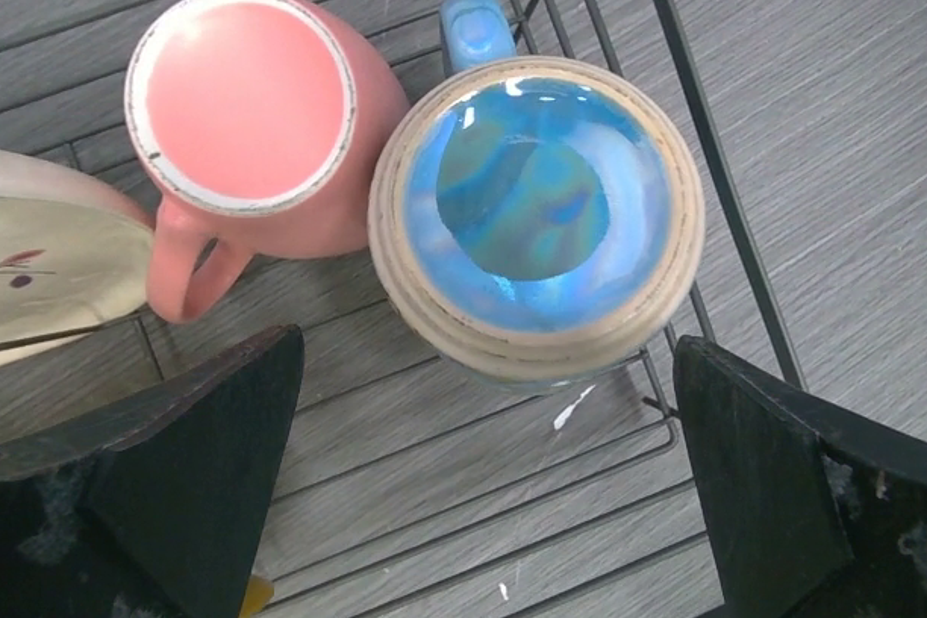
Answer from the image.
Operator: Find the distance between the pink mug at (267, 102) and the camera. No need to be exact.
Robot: 16 cm
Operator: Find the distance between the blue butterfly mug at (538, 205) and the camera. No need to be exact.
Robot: 16 cm
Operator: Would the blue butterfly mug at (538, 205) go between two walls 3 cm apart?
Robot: no
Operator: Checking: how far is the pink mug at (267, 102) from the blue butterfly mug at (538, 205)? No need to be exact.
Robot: 7 cm
